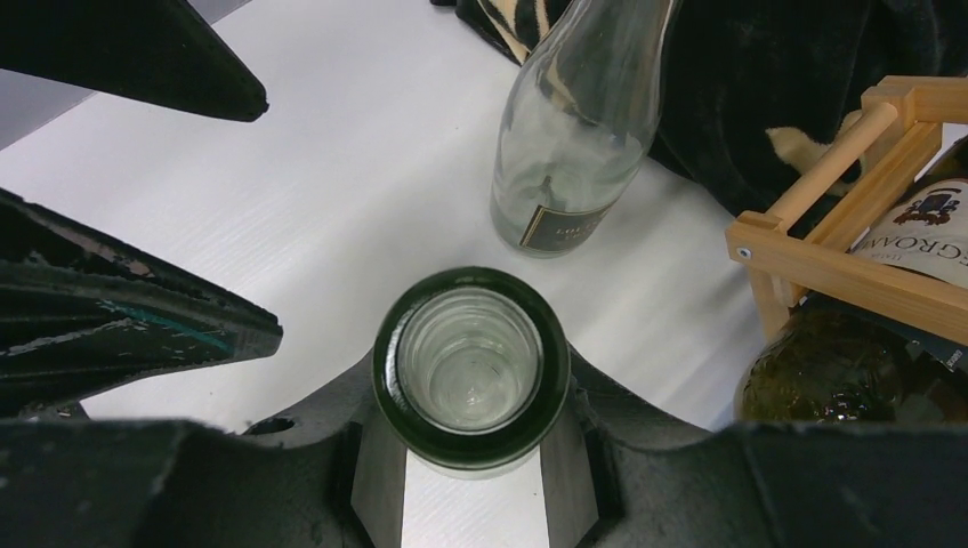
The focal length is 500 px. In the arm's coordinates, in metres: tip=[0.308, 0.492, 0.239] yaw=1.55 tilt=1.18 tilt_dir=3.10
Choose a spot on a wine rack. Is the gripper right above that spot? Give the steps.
Wine rack: at (845, 268)
Going straight down, the gripper lands at: (476, 331)
Error right in the picture ≈ 0.145 m
Error up in the picture ≈ 0.031 m
Picture right, in the arm's axes = (cos(yaw), sin(yaw)) = (cos(1.55), sin(1.55)) = (0.021, 1.000)
Picture up, in the arm's axes = (-sin(yaw), cos(yaw)) = (-1.000, 0.021)
Move = error right · picture right + error up · picture up = 0.145 · (0.021, 1.000) + 0.031 · (-1.000, 0.021) = (-0.028, 0.146) m
Target = tip + move = (0.308, 0.492) + (-0.028, 0.146) = (0.280, 0.638) m
Length of the move = √((-0.028)² + 0.146²) = 0.149 m
Lined up (within 0.02 m)? 0.149 ≥ 0.02, so no
